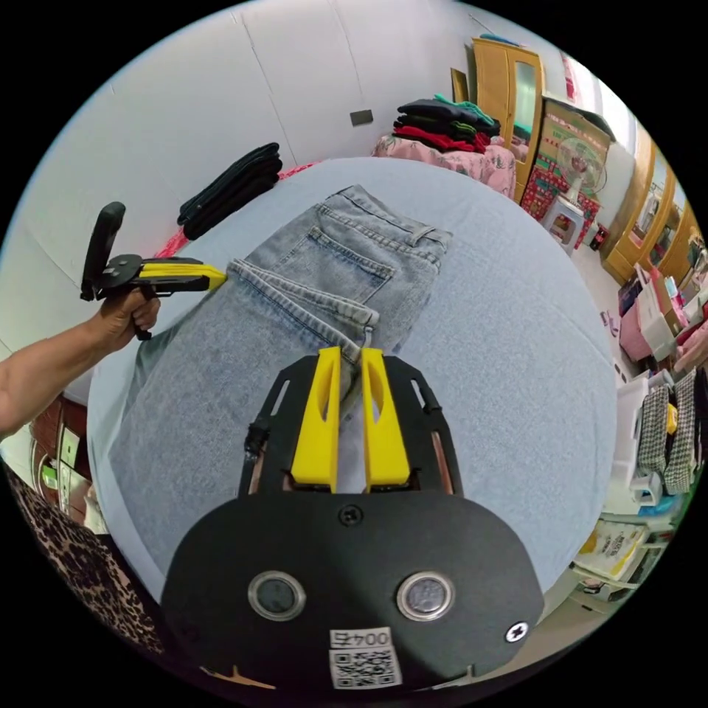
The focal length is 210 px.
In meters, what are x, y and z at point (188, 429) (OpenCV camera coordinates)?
(-0.217, 0.094, 0.210)

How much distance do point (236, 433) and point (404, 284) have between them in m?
0.258

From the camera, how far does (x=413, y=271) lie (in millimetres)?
229

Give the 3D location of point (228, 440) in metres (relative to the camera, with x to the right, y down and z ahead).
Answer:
(-0.141, 0.093, 0.198)

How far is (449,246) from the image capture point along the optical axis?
0.259m

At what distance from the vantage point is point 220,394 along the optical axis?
8.67 inches

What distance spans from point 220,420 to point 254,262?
23.9 cm

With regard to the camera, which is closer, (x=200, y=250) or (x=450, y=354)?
(x=450, y=354)

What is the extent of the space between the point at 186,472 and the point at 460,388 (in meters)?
0.346

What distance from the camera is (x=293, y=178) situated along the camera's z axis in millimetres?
502

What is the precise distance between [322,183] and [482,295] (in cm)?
51.4

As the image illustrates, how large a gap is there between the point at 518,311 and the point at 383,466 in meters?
0.265

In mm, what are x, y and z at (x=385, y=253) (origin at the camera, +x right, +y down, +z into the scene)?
(44, -139, 246)

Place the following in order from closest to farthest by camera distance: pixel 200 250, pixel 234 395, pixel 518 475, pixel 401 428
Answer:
pixel 401 428, pixel 518 475, pixel 234 395, pixel 200 250

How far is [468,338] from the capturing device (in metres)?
0.205

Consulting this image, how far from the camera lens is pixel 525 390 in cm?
17.1

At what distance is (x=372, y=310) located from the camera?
220mm

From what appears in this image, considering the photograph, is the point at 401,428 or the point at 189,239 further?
the point at 189,239

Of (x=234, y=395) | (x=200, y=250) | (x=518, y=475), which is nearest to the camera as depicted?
(x=518, y=475)

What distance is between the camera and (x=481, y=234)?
0.867 ft

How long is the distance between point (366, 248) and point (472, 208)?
26.9cm

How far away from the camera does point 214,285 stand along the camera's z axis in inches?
10.76

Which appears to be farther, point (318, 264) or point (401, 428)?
point (318, 264)
